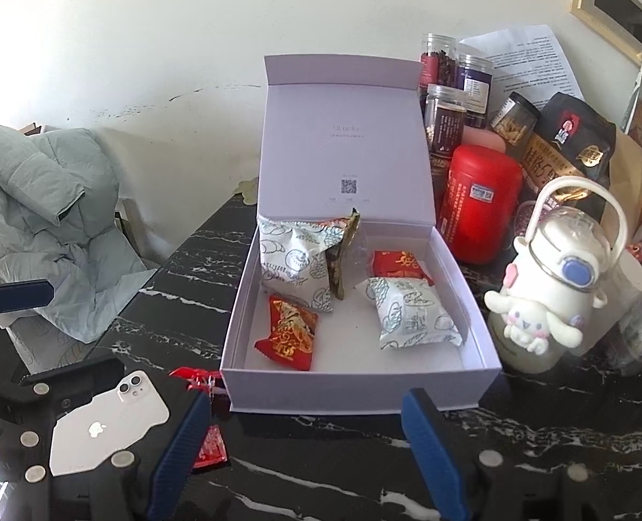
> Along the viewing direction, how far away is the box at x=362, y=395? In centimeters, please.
That's 23.7 centimeters.
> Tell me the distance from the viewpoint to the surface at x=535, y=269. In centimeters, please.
Maybe 24.1 centimeters.
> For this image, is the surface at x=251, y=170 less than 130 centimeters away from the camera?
yep
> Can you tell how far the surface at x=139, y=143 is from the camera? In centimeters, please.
Approximately 72.1 centimeters.
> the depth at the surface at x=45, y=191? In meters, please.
0.533 meters, roughly.
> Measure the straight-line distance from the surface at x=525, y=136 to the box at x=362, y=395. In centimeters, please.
About 46.8 centimeters, straight-line.
